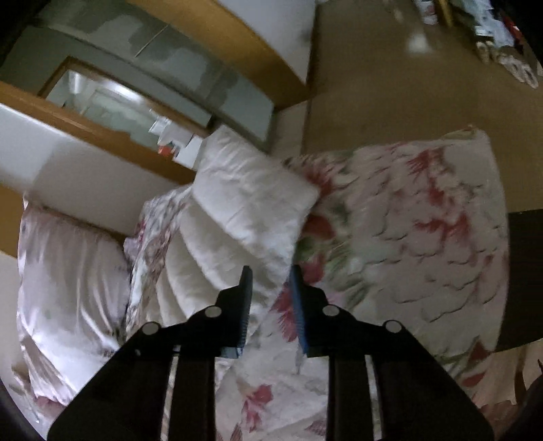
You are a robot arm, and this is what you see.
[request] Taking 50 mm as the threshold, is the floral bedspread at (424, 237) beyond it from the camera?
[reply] yes
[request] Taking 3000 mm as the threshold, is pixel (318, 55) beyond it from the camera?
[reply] no
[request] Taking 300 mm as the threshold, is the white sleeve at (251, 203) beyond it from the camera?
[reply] no
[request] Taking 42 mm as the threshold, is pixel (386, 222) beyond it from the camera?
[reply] yes
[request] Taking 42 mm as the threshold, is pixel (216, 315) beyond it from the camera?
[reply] yes
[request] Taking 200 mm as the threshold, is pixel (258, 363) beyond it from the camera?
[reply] no
